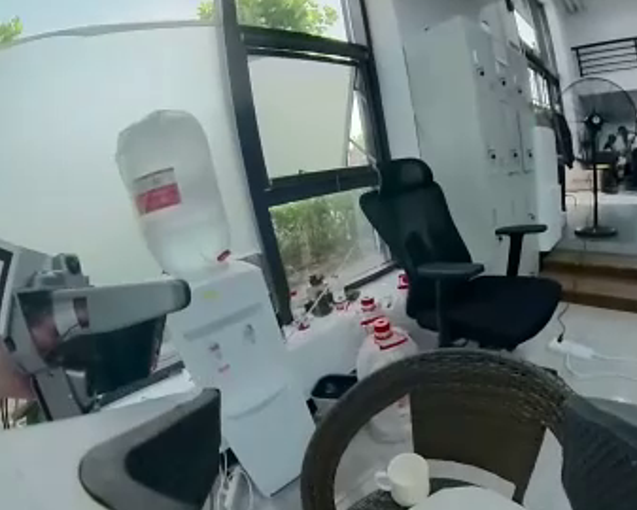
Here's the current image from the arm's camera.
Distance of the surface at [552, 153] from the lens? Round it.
approximately 1.8 m

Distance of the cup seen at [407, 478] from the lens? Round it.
approximately 0.5 m

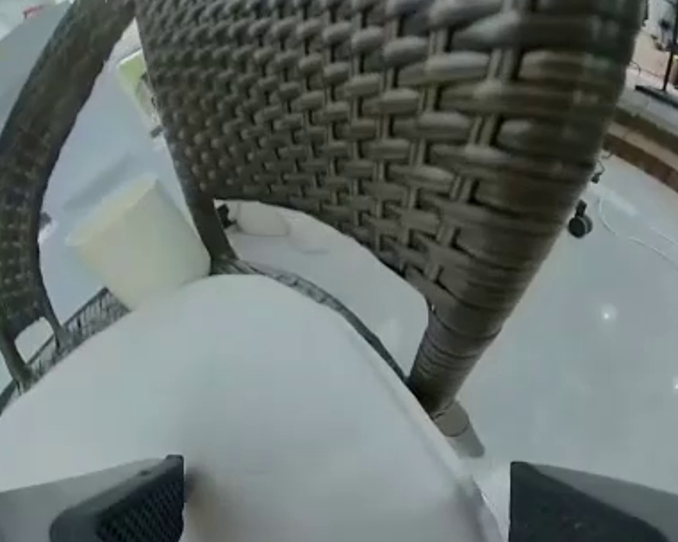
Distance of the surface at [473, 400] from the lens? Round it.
approximately 0.4 m

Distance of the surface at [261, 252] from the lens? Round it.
approximately 0.9 m

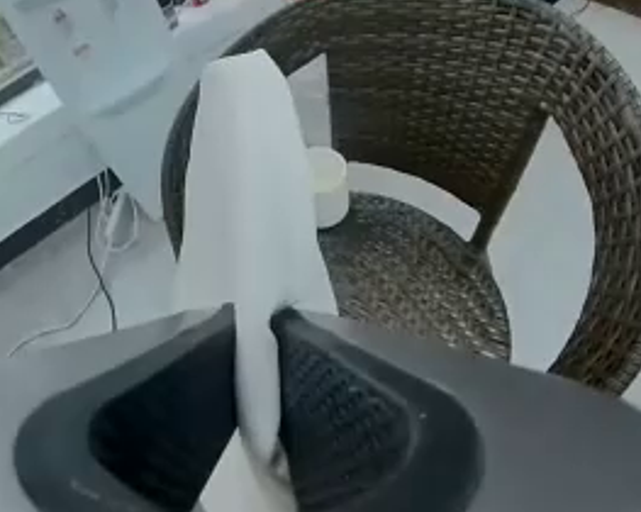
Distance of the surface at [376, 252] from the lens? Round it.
approximately 0.5 m

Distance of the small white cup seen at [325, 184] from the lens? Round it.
approximately 0.5 m

